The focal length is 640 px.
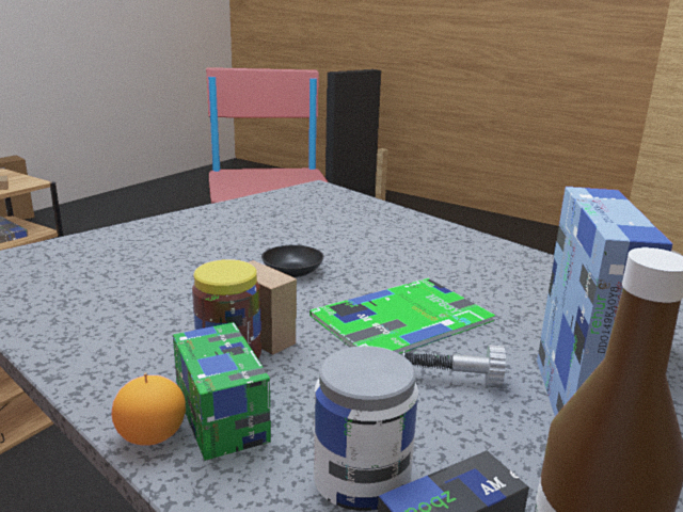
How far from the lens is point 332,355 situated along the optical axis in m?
0.569

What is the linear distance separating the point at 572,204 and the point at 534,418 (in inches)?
9.28

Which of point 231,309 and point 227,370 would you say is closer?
point 227,370

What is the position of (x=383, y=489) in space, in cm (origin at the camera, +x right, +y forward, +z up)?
(3.6, 54.6, -19.9)

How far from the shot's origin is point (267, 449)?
0.633 metres

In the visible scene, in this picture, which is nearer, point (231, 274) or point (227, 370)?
point (227, 370)

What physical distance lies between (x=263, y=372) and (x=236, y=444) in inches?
2.91

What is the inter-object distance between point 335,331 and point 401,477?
31.0cm

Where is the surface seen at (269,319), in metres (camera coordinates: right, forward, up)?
(-0.086, 0.780, -0.077)

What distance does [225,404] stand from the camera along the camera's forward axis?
60.4cm

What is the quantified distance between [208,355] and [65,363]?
228 mm

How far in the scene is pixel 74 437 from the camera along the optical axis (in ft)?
2.213

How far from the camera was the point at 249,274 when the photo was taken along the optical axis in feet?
2.419

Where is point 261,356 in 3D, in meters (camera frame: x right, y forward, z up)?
(-0.097, 0.792, -0.123)

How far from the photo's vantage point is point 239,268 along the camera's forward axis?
0.753 meters

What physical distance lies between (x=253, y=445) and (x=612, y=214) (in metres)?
0.419

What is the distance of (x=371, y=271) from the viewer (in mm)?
1041

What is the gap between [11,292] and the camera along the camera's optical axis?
3.081 ft

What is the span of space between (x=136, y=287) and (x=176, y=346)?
0.324 metres

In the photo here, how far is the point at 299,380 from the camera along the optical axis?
746 millimetres
